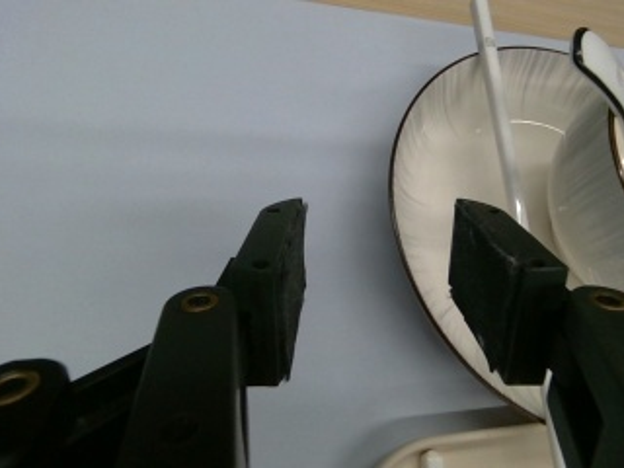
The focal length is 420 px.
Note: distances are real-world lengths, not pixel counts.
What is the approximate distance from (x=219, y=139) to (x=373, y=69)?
0.301 feet

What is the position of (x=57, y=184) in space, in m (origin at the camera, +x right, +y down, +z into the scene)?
(-0.099, -0.020, 0.175)

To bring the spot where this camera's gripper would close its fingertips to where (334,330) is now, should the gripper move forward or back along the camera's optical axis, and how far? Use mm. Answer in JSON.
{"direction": "forward", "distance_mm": 65}

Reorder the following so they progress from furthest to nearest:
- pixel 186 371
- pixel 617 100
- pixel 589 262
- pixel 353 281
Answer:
pixel 353 281 → pixel 589 262 → pixel 617 100 → pixel 186 371

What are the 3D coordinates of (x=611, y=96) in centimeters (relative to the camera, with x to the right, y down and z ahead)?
(9.6, -4.4, 12.6)

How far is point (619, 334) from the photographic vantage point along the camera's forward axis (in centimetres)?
6.1

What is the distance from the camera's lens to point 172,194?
0.595 feet

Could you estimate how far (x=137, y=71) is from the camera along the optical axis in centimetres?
19.9

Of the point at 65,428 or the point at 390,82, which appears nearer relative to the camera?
the point at 65,428

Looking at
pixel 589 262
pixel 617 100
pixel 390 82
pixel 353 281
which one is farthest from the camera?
pixel 390 82

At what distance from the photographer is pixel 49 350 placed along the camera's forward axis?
0.155 meters

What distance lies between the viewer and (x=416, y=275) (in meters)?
0.166

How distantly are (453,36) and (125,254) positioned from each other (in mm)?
211

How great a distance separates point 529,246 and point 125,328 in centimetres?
14.0

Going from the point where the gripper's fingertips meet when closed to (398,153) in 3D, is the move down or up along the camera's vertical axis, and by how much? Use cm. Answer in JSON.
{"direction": "up", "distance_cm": 2.9}

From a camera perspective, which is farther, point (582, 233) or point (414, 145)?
point (414, 145)

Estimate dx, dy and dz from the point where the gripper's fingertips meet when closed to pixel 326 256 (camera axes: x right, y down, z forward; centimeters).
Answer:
(-0.8, 1.4, 7.6)

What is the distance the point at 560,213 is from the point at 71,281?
0.616 ft

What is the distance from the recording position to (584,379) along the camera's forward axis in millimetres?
65

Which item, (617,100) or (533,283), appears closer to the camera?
(533,283)

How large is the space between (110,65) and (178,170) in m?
0.061

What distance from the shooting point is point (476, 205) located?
0.101 metres

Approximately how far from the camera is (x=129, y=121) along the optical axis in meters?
0.190

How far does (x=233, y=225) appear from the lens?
7.12 inches

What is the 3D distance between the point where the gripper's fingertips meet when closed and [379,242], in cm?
8.3

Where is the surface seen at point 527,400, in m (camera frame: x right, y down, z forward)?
(0.078, 0.060, 0.145)

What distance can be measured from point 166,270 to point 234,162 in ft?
0.181
